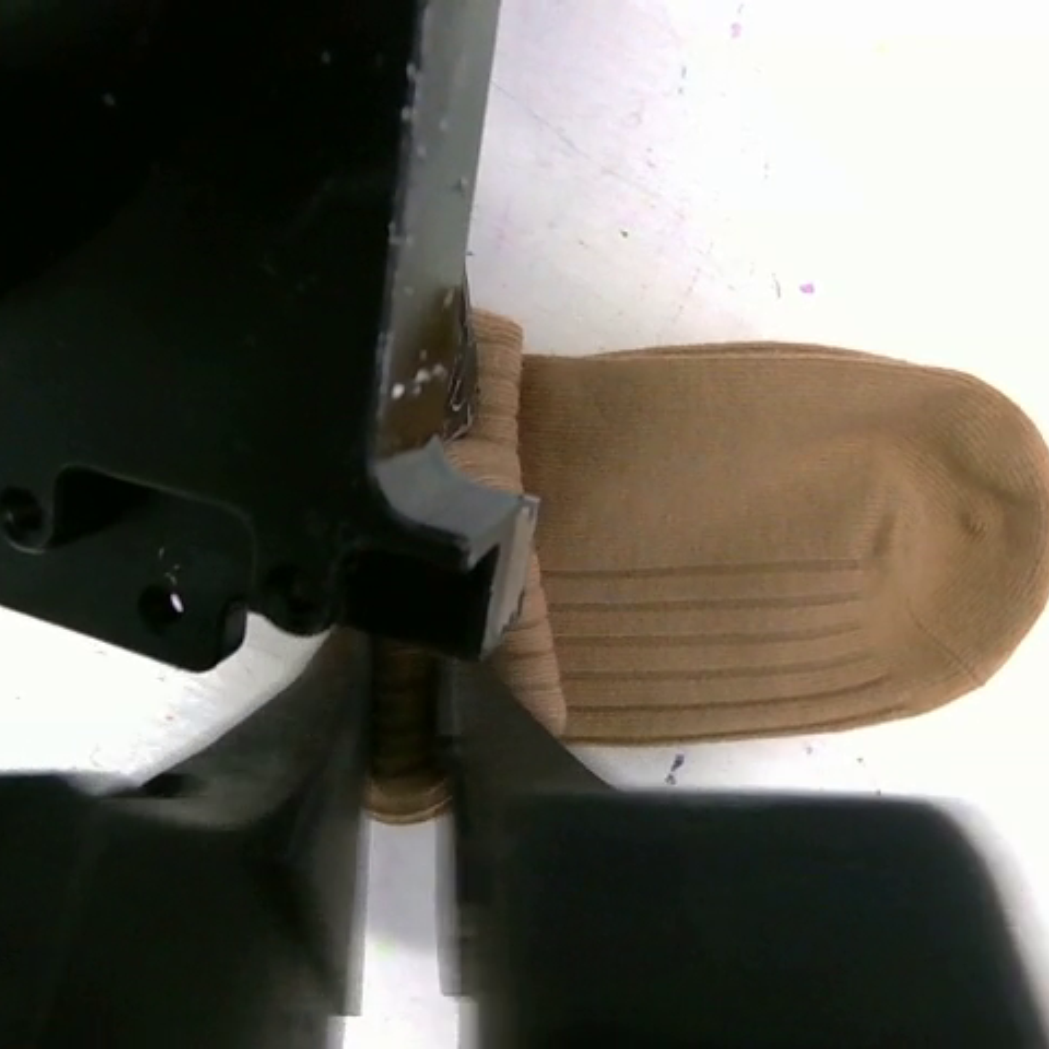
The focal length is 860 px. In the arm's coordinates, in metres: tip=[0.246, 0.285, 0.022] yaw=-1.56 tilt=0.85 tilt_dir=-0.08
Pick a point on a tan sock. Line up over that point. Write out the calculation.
Tan sock: at (798, 536)
Where the gripper would land: (408, 613)
Error right in the image ≈ 0.079 m
Error up in the image ≈ 0.014 m
Image right, in the arm's axes = (cos(yaw), sin(yaw)) = (cos(-1.56), sin(-1.56)) = (0.011, -1.000)
Image up, in the arm's axes = (-sin(yaw), cos(yaw)) = (1.000, 0.011)
Move = error right × image right + error up × image up = 0.079 × (0.011, -1.000) + 0.014 × (1.000, 0.011) = (0.015, -0.079) m
Goal = tip + move = (0.246, 0.285) + (0.015, -0.079) = (0.261, 0.206) m
Distance to move = √(0.015² + (-0.079)²) = 0.080 m
Lined up to begin with (within 0.02 m)? 0.080 ≥ 0.02, so no
